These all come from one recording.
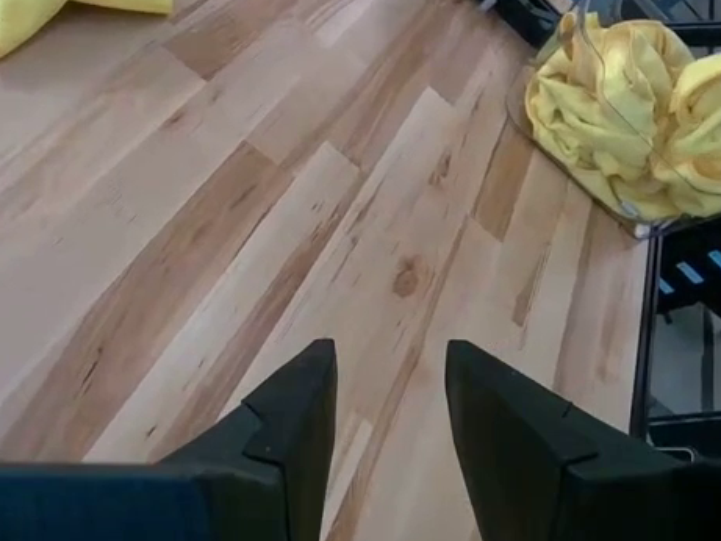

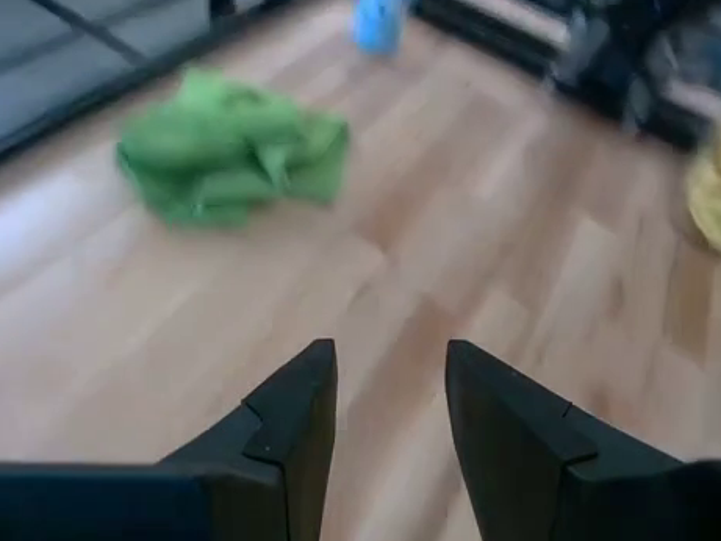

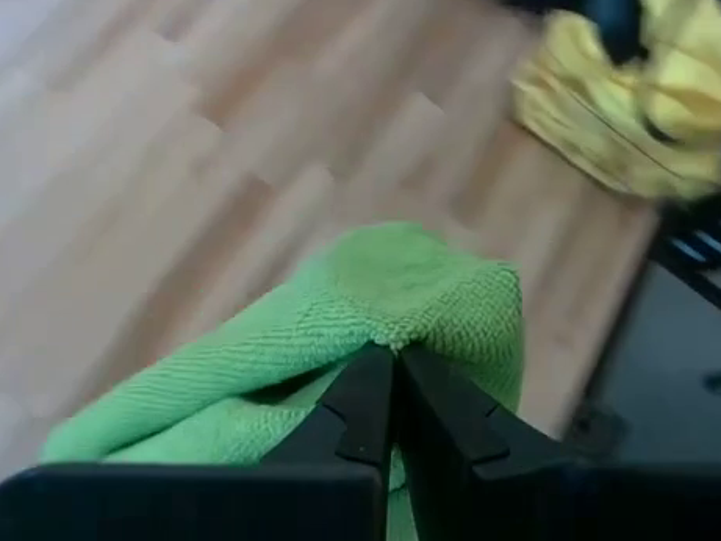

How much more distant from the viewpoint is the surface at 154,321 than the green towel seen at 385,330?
33.5 centimetres, approximately.
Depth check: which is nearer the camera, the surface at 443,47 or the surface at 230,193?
The surface at 230,193 is in front.
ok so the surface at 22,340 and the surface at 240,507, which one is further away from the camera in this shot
The surface at 22,340 is further away.
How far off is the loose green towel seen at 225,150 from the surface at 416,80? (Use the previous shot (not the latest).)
Straight line: 28.4 centimetres.
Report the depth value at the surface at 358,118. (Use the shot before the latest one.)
About 51.9 centimetres from the camera.
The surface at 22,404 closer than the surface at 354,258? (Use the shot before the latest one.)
yes
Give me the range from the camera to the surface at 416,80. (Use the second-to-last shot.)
About 58.3 centimetres.
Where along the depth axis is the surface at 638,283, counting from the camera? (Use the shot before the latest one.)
45.7 centimetres, roughly.
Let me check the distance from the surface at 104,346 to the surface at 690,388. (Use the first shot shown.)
They're about 257.1 centimetres apart.
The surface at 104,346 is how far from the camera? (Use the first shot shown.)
That's 25.8 centimetres.
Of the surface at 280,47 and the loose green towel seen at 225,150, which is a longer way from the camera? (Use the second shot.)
It's the surface at 280,47.
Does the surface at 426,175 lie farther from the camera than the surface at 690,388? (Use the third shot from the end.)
no
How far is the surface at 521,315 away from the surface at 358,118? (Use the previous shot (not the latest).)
That's roughly 25.7 centimetres.
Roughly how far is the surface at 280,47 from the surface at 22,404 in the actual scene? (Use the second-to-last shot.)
About 44.2 centimetres, straight-line.
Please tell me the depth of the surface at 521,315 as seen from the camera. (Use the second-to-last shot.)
40.7 centimetres from the camera.
